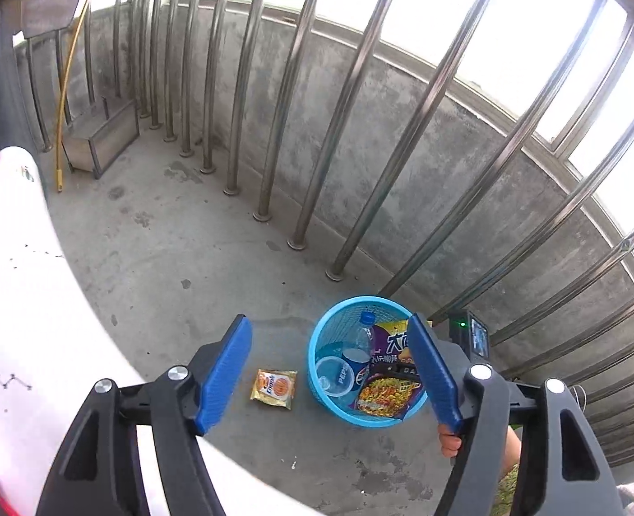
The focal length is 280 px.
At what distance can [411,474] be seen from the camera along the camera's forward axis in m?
0.52

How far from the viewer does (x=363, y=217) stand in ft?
1.98

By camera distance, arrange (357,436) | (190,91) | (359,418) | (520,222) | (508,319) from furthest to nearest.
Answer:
(190,91) → (508,319) → (357,436) → (520,222) → (359,418)

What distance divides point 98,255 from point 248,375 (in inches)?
22.09

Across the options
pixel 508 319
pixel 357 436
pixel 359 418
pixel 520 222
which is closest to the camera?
pixel 359 418

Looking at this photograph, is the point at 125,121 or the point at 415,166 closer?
the point at 415,166

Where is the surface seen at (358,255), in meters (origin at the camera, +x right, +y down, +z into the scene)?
(0.129, -0.008, 0.868)

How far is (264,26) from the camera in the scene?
563 millimetres

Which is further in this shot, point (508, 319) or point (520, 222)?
point (508, 319)

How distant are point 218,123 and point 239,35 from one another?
13.92 inches

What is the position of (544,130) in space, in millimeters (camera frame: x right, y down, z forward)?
(472, -263, 387)

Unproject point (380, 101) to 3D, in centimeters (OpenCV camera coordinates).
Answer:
(14.1, -35.2, 54.6)

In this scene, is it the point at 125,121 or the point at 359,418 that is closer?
the point at 359,418

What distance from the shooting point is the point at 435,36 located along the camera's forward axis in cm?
37.0

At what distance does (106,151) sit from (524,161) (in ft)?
4.22

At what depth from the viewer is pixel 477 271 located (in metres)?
0.65

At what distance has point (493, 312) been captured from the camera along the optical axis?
0.68 m

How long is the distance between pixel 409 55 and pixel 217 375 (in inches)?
23.96

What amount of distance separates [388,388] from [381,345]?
0.305ft

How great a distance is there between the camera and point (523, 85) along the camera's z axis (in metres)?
0.34

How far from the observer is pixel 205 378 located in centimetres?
7.7

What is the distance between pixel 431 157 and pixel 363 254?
39.3 centimetres

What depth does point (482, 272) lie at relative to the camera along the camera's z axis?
2.090ft
